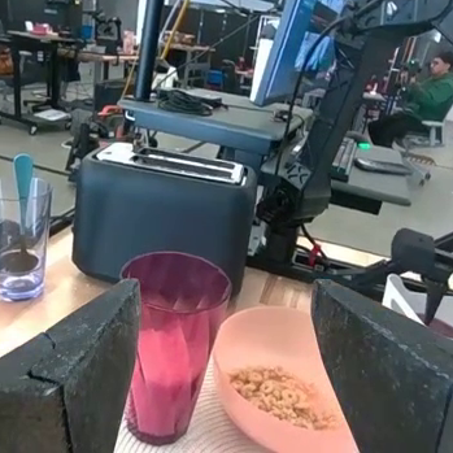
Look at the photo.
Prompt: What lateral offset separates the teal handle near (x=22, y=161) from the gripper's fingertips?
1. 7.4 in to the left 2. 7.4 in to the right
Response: 1.

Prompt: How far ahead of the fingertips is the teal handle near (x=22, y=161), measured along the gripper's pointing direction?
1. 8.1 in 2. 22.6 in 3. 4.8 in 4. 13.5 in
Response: 4.

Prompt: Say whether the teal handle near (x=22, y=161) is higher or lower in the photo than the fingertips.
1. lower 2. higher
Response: 2.

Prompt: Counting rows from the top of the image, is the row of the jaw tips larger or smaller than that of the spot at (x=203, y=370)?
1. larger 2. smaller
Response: 2.

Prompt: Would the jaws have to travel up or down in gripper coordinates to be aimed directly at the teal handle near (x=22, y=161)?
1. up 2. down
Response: 2.

